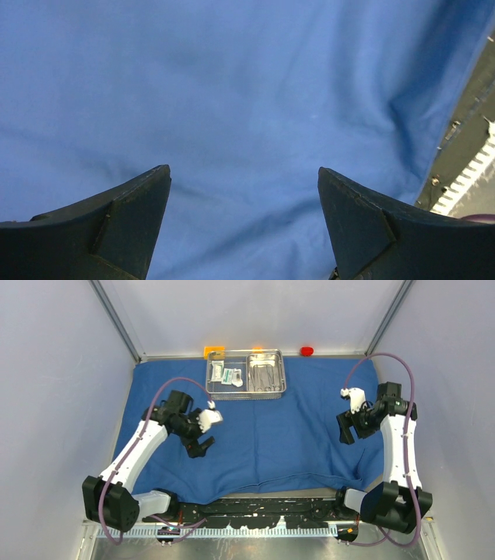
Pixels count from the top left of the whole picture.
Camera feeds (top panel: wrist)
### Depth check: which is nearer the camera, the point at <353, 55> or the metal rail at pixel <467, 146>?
the point at <353, 55>

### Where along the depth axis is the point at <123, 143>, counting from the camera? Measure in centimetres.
26.2 centimetres

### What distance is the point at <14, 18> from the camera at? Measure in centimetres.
21.6 centimetres

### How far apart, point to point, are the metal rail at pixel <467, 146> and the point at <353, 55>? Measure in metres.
0.175 metres

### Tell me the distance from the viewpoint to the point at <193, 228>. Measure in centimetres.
30.5 centimetres

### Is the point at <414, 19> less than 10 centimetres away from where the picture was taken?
no

